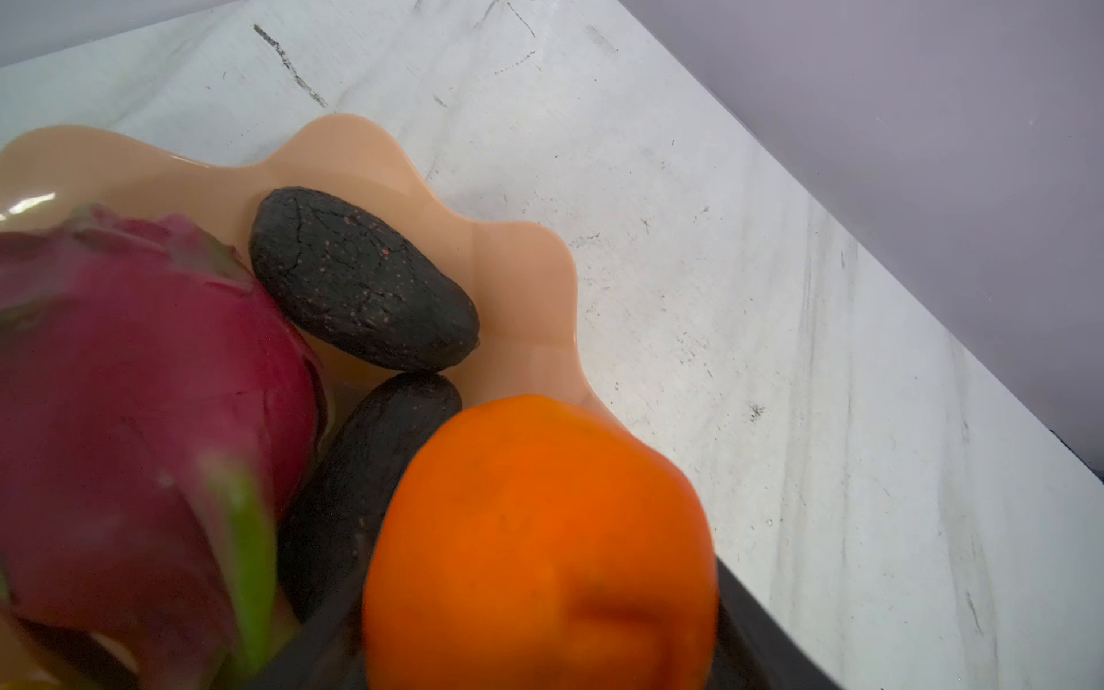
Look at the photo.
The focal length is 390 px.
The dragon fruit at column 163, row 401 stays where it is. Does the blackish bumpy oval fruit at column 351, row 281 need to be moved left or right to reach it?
left

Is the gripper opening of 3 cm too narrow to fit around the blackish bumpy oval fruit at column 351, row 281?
Yes

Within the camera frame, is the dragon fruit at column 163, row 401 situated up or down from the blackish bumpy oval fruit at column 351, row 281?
down

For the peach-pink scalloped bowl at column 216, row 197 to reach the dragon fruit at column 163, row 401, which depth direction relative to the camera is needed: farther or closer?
closer

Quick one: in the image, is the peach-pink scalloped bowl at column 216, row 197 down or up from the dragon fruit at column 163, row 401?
up

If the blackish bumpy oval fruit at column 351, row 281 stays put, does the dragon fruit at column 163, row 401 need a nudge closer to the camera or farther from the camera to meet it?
farther

